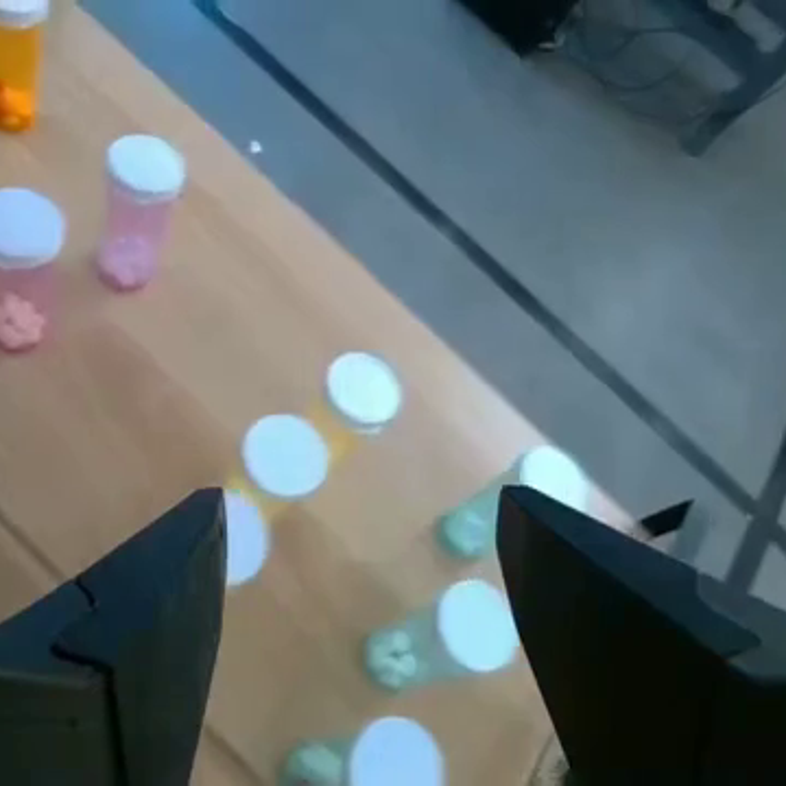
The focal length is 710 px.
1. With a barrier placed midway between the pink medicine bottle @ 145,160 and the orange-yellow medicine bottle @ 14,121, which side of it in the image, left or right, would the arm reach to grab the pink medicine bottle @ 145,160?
right
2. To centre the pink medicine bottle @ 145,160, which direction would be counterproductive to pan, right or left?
right
